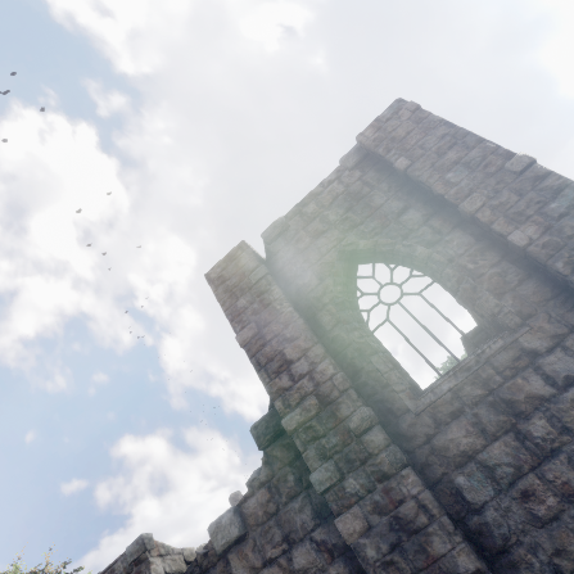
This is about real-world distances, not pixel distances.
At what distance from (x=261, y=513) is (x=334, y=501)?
4.91 ft

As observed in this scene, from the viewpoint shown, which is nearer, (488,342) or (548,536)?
(548,536)

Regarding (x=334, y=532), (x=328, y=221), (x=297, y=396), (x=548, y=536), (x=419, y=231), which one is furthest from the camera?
(x=328, y=221)

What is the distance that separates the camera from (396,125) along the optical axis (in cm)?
874

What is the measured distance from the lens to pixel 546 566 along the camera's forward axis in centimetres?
534

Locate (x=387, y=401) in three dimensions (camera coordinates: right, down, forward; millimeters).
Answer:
(1559, 1782, 6888)

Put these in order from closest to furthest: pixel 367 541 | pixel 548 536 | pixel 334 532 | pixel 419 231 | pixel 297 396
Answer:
pixel 548 536 → pixel 367 541 → pixel 334 532 → pixel 297 396 → pixel 419 231

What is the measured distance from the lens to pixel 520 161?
711 centimetres

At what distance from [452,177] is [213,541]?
24.9 ft

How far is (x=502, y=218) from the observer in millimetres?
6914

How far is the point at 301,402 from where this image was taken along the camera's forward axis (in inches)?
283

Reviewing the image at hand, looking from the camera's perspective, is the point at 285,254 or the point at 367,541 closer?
the point at 367,541

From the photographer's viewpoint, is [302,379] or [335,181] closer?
[302,379]

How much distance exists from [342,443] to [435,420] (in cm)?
142

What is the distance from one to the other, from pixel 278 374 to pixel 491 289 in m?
3.80

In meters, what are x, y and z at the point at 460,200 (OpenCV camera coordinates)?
(2.99, -1.53, 7.38)

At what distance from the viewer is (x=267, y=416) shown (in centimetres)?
766

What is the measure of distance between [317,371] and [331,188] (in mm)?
4248

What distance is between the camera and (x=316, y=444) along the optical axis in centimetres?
677

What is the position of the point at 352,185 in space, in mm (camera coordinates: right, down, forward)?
(1411, -2259, 9045)

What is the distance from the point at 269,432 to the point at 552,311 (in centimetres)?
485

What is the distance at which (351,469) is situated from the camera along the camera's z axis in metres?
6.39

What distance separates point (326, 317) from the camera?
26.3 ft
